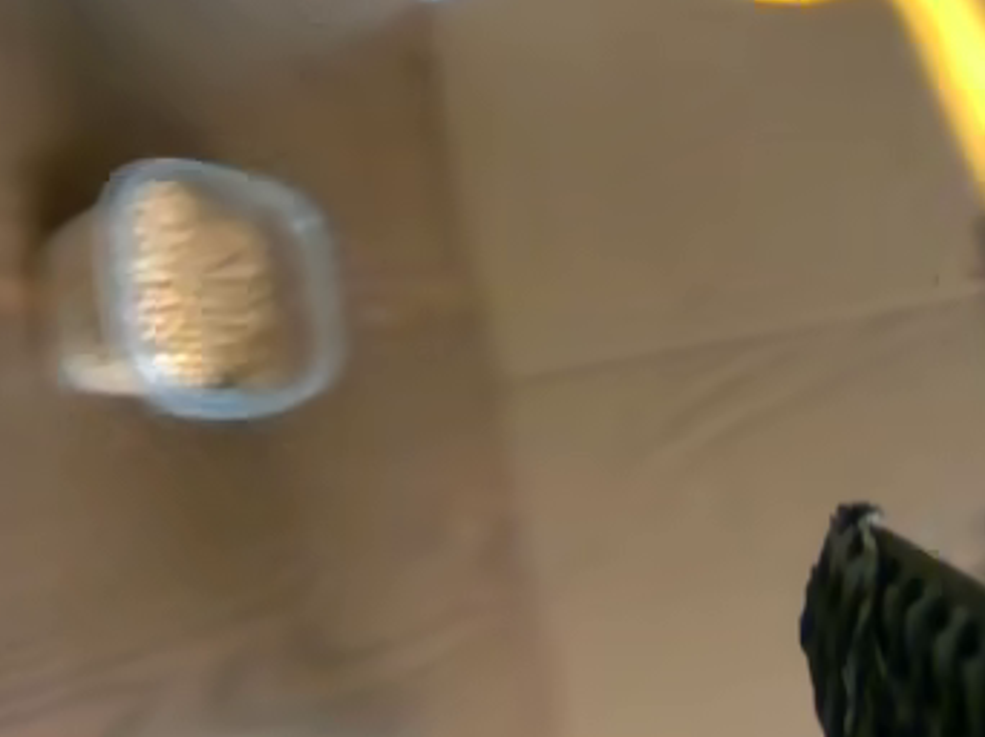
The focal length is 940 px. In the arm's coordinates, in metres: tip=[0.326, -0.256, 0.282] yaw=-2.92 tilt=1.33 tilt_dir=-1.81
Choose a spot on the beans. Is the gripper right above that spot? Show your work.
Beans: pixel (185, 283)
Spot straight below the gripper: left of the picture
Offset right in the picture: about 0.201 m
Offset up in the picture: about 0.210 m
Picture right, in the arm's axes = (cos(yaw), sin(yaw)) = (cos(-2.92), sin(-2.92)) = (-0.976, -0.220)
Picture up, in the arm's axes = (-sin(yaw), cos(yaw)) = (0.220, -0.976)
Move = offset right * picture right + offset up * picture up = 0.201 * (-0.976, -0.220) + 0.210 * (0.220, -0.976) = (-0.150, -0.249) m
Goal = tip + move = (0.326, -0.256) + (-0.150, -0.249) = (0.176, -0.505) m
Length of the move = sqrt((-0.150)^2 + (-0.249)^2) = 0.291 m
Lined up (within 0.02 m)? 0.291 >= 0.02, so no
